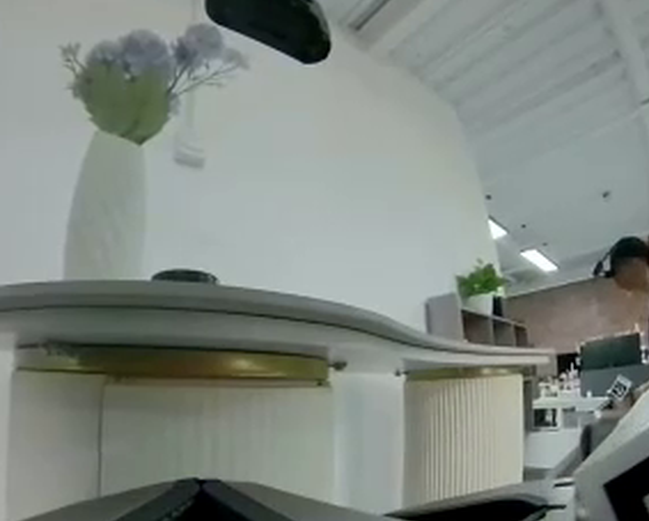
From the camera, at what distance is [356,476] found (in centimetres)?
106.2

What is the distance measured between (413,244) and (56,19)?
61.37 inches

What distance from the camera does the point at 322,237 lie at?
46.34 inches

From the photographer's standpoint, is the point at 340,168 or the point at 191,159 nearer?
the point at 191,159

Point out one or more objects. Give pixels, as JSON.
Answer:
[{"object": "pedestal", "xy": [175, 428]}]

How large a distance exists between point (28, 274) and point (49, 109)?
0.455 metres

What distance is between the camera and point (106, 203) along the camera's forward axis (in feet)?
0.892

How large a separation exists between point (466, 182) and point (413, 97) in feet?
1.953

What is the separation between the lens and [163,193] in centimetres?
82.8

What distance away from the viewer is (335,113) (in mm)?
1471

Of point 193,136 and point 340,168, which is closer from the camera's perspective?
point 193,136

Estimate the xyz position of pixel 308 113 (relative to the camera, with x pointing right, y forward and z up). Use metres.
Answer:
(-0.041, 1.345, 0.570)

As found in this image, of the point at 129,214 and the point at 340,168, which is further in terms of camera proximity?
the point at 340,168

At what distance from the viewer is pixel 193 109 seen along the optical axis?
0.979m

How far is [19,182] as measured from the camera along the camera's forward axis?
57.8 cm

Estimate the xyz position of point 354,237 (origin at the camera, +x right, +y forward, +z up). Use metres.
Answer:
(0.107, 1.294, 0.082)

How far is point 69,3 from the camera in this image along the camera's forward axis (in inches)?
31.24

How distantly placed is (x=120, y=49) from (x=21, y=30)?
34.01 inches
